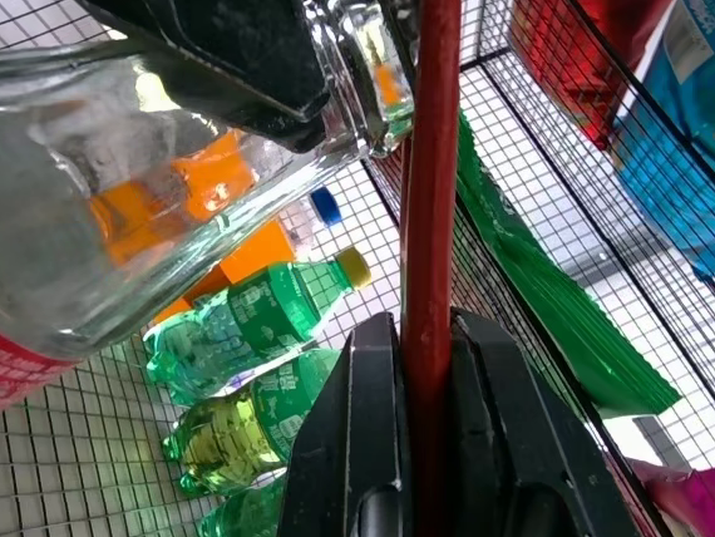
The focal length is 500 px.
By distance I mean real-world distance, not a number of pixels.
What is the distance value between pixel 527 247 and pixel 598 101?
0.792 ft

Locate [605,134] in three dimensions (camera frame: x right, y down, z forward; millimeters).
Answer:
(192, -103, 379)

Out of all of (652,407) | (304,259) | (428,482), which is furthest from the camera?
(304,259)

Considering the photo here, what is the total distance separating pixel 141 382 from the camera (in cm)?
31.1

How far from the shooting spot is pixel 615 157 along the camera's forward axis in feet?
1.21

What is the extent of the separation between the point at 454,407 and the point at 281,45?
6.2cm

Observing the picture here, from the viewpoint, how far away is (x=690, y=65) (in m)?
0.26

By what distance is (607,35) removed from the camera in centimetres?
32.3

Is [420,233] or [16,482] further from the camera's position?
[16,482]

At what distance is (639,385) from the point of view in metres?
0.16

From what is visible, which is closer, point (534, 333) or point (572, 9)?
point (534, 333)

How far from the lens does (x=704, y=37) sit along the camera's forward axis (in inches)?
9.87

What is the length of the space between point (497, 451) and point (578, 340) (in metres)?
0.12

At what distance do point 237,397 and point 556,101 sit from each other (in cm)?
33.4

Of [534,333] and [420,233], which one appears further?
[534,333]

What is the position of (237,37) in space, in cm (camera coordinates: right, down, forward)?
(-1.8, -3.5, 7.5)

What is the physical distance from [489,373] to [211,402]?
27.5cm

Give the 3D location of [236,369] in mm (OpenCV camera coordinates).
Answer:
(-79, 67, 326)

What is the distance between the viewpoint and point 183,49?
0.235ft

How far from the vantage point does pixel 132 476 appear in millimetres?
256

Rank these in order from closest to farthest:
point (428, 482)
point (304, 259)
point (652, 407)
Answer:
point (428, 482)
point (652, 407)
point (304, 259)

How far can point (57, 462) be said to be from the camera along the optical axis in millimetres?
210
